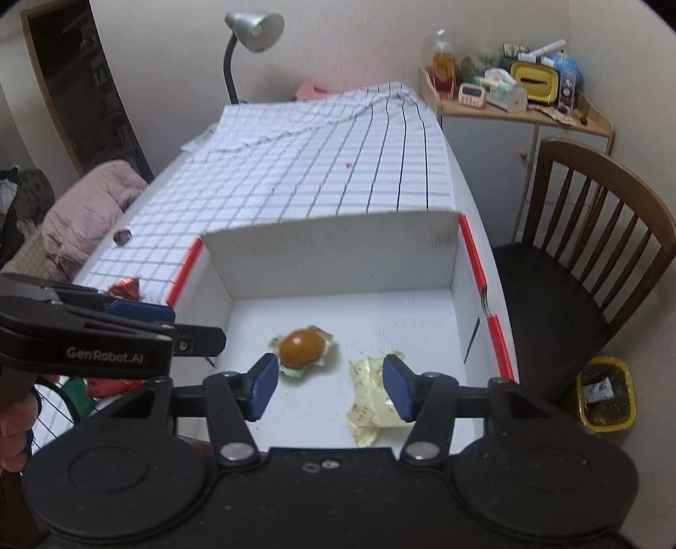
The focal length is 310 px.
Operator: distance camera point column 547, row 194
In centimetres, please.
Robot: 71.1 cm
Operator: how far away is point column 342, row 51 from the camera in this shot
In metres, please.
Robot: 0.864 m
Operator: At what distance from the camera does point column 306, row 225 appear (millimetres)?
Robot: 309 mm
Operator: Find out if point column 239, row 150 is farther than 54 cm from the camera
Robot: yes
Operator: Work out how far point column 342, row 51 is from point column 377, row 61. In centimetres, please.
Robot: 12.8 cm
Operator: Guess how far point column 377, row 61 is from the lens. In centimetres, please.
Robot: 87.5 cm
